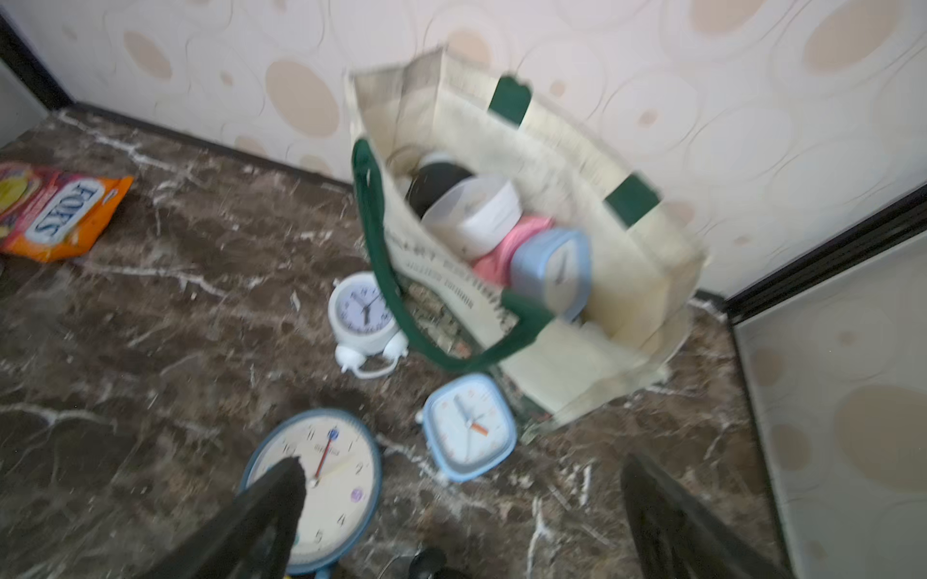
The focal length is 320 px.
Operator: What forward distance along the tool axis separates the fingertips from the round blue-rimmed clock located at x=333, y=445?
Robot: about 15.9 centimeters
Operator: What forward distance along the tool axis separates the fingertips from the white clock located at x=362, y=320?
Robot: about 26.9 centimeters
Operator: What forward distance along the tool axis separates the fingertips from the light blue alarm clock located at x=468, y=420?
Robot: about 19.1 centimeters
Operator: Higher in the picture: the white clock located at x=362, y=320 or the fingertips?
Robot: the white clock located at x=362, y=320
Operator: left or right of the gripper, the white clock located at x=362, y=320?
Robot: left
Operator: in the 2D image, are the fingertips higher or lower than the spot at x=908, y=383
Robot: lower
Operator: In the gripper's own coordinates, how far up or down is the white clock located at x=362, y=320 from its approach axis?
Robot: down by 12.0 centimeters
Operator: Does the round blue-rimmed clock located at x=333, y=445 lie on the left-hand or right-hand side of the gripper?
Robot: left
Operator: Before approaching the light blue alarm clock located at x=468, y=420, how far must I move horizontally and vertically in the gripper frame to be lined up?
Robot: right by 0.6 centimeters / down by 19.0 centimeters
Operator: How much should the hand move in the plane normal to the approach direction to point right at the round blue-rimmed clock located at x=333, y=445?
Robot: left by 12.9 centimeters / down by 18.7 centimeters
